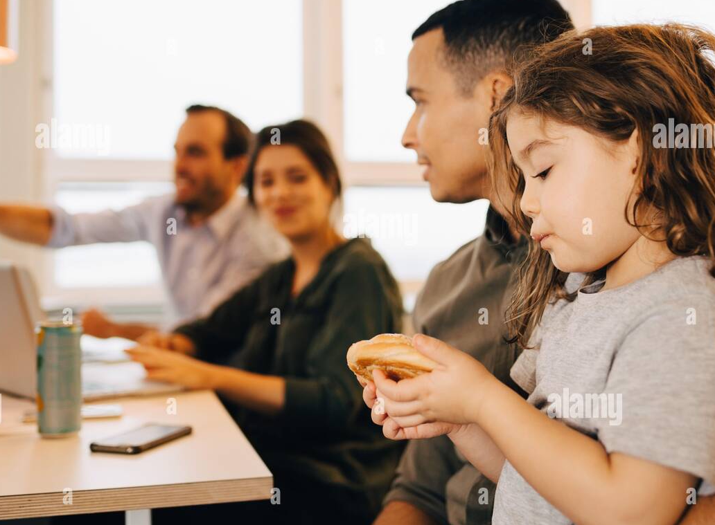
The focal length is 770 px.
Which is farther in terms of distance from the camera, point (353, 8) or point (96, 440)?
point (353, 8)

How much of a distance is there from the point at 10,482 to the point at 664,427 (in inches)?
32.5

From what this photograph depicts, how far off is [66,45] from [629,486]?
3243mm

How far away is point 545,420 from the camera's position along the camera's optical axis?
2.51 feet

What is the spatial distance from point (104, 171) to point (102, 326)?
1.40 m

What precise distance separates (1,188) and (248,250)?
132 centimetres

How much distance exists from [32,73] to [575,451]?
317 centimetres

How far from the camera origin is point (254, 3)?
3485mm

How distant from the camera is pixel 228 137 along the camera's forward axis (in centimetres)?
284

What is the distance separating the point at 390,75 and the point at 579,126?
9.40ft

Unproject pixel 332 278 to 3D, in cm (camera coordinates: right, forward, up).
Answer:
(-6, 189, -4)

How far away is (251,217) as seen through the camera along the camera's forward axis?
2.65 m

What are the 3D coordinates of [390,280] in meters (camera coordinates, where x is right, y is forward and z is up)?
(0.08, 1.91, -0.04)

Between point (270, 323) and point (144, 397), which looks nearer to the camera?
point (144, 397)

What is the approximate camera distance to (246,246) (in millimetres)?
2604

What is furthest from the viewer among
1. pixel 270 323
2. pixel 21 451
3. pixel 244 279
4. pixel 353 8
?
pixel 353 8

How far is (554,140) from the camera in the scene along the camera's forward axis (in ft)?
2.83

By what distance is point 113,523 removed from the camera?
1647 mm

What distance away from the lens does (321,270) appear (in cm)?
194

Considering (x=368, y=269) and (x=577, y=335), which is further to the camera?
(x=368, y=269)

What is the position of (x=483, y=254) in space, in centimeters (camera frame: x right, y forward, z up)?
(23, 140, 1)

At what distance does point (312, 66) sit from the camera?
353 cm

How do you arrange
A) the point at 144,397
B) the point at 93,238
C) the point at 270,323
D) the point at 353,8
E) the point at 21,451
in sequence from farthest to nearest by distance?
the point at 353,8 → the point at 93,238 → the point at 270,323 → the point at 144,397 → the point at 21,451
